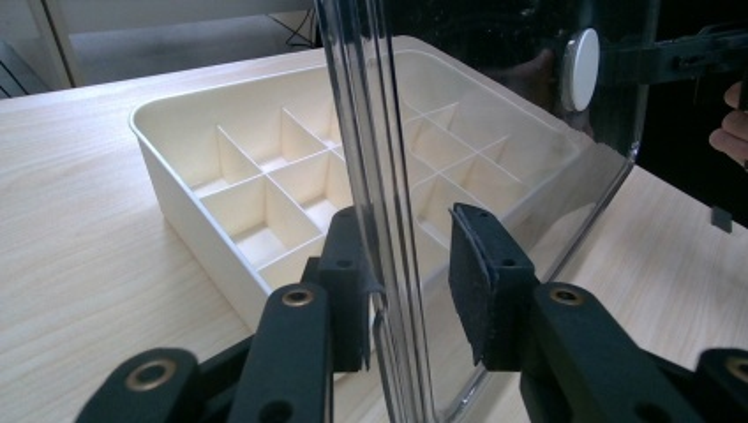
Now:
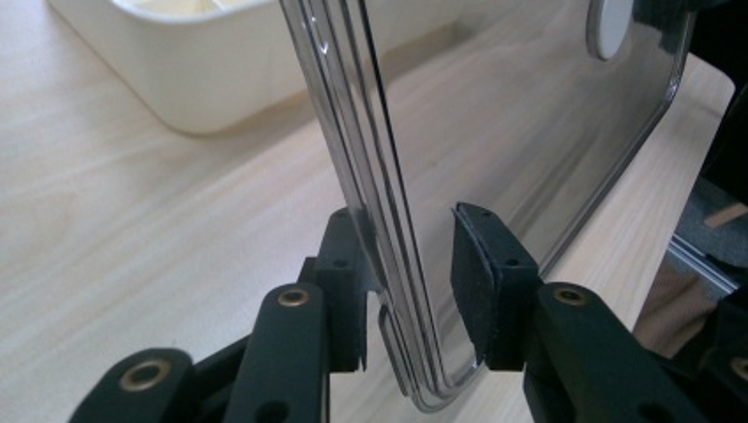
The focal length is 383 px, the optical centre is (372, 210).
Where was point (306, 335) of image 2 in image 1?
on the gripper
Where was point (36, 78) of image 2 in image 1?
[158, 318]
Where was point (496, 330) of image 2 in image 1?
on the gripper
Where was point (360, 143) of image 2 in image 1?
moved
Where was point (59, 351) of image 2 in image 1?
out of view
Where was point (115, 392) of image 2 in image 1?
on the gripper
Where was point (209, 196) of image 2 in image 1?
out of view
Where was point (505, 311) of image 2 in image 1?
on the gripper
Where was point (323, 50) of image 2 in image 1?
moved
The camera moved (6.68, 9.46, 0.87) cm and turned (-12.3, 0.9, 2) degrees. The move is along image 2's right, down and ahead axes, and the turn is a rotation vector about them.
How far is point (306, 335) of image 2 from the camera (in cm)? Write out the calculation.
Match in image 1: it moves with the camera, so can't triangulate
Depth by eye ≈ 6.0 cm
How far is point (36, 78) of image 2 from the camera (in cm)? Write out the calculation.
Match in image 1: (158, 318)
Lens distortion: small
With the camera's turn undone = (158, 318) rotated by (12.3, -0.9, -2) degrees = (161, 241)
Parallax in y = 241 − 78 = 163 px
Pixels from centre = 241 − 210 = 31 px
Depth = (focal length × move down − pixels from centre × move ahead) ÷ parallax = (383 × 9.46 − 31 × 0.87) ÷ 163 = (3623.18 − 26.97) ÷ 163 = 3596.21 ÷ 163 = 22.1 cm
